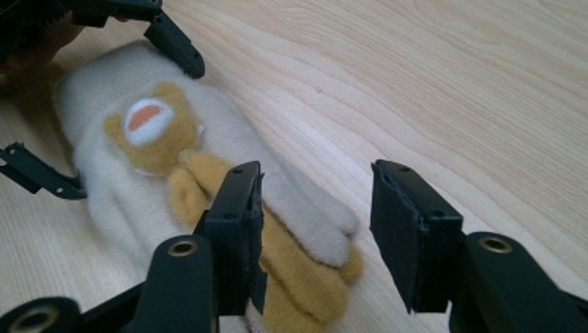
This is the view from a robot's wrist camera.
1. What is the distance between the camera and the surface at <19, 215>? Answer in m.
0.196
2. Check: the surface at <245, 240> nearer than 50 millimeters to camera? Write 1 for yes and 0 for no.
0
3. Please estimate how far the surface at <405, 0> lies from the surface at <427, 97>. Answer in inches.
4.0
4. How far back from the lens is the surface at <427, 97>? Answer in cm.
22.1
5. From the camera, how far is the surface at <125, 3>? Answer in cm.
17.8
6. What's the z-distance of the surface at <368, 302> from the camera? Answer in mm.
162
